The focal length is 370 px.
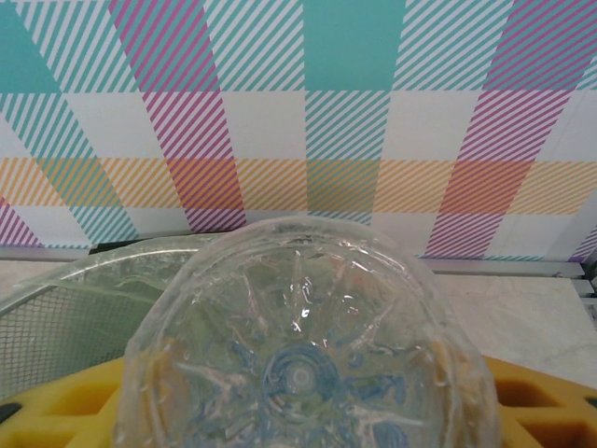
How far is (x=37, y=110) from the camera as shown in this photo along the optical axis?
41.0 cm

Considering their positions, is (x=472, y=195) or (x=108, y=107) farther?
(x=472, y=195)

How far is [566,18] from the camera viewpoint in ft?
1.006

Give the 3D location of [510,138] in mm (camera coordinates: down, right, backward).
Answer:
(-95, 237, -397)

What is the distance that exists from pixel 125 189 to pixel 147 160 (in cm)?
6.9

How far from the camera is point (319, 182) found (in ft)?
1.518

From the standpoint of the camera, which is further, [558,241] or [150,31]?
[558,241]

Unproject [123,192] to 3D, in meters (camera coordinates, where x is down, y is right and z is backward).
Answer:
(-0.045, -0.234, -0.500)

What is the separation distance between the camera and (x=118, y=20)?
13.07 inches

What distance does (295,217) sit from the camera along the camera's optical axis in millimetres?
512

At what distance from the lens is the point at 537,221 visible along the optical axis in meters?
0.489

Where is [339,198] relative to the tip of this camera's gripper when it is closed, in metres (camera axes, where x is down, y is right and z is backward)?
(-0.070, 0.057, -0.389)

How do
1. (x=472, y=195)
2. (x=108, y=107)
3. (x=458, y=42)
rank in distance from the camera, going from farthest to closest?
(x=472, y=195)
(x=108, y=107)
(x=458, y=42)

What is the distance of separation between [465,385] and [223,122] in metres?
0.384

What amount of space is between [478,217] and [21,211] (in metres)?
0.658

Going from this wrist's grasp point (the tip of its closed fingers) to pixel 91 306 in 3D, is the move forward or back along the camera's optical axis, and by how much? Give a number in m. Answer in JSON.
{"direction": "forward", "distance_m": 0.119}

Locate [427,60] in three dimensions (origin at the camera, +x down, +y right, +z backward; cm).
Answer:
(-15.4, 12.5, -34.0)

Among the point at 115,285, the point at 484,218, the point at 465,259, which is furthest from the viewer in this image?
the point at 465,259

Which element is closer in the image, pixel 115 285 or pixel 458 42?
pixel 115 285

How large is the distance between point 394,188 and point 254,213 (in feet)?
0.627

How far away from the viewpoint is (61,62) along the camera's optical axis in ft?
1.198

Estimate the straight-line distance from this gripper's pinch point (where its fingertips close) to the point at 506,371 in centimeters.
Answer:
4.6

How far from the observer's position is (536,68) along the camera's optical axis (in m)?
0.339

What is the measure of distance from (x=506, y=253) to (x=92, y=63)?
58.4 centimetres

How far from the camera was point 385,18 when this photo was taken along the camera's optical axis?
31.6cm

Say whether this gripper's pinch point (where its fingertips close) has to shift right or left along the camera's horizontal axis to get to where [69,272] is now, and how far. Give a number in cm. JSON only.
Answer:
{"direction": "left", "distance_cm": 12.3}

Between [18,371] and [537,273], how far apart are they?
23.72 inches
